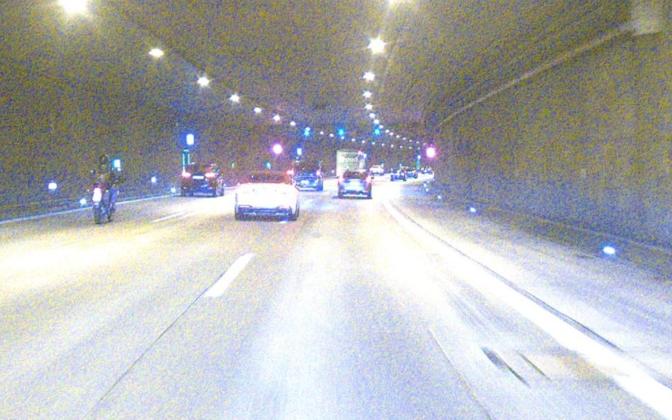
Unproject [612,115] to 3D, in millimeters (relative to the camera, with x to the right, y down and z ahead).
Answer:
(5827, -1896, 23898)

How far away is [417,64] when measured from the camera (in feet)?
136

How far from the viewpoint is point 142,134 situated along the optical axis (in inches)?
2282

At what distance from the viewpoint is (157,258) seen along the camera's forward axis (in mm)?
19023

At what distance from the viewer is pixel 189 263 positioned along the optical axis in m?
18.3

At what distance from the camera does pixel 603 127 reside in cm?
2470

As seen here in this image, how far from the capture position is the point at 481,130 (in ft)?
152

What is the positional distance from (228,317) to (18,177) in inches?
1054

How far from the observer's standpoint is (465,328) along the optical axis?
1100 centimetres

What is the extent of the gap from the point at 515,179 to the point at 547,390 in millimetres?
29688

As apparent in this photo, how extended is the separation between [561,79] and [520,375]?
70.4 ft

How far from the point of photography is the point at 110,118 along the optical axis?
51.0 meters

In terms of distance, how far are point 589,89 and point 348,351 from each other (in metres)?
17.7

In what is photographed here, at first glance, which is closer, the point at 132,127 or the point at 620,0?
the point at 620,0

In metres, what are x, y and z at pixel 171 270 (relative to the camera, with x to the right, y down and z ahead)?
(-2.42, 0.85, 16.83)

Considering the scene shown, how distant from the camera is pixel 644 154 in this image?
838 inches

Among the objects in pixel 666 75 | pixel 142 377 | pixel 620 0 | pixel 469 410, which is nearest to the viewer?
pixel 469 410

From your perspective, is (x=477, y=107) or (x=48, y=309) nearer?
(x=48, y=309)

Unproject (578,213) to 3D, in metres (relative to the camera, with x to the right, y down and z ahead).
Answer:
(5.88, 0.08, 27.56)

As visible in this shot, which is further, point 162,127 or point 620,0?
point 162,127

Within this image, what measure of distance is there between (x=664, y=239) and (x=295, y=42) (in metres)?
16.3

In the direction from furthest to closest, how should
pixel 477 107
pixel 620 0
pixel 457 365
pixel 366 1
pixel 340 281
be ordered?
pixel 477 107
pixel 366 1
pixel 620 0
pixel 340 281
pixel 457 365

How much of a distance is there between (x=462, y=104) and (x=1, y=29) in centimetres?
2768
